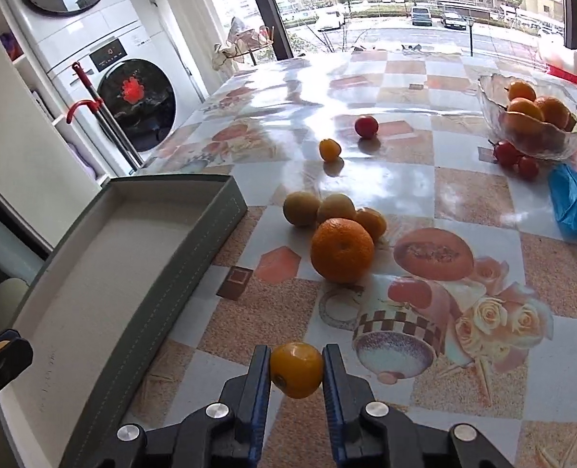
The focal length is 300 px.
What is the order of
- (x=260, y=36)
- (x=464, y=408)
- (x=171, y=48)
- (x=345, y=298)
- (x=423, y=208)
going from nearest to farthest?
(x=464, y=408), (x=345, y=298), (x=423, y=208), (x=260, y=36), (x=171, y=48)

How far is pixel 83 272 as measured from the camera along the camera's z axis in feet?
0.88

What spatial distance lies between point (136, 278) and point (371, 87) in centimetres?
37.0

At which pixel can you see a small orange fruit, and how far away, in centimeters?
[296, 370], 9.9 centimeters

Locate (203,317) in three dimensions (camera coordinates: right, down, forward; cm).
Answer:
(-5.8, 5.5, 18.9)

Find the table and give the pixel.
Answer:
(542,433)

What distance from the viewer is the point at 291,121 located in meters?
0.34

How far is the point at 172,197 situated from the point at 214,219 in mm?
102

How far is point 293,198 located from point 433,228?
99 mm

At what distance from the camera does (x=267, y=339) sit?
166 millimetres

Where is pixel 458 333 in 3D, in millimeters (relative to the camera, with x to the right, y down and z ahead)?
(92, 50, 134)

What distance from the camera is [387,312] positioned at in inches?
6.10

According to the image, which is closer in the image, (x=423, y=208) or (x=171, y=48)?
(x=423, y=208)

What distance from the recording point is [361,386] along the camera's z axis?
86 millimetres

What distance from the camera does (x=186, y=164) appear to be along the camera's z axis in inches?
13.71

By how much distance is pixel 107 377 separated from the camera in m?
0.14

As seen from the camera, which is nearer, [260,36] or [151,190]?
[151,190]

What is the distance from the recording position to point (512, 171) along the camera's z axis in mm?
200

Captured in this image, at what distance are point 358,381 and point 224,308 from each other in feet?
0.40
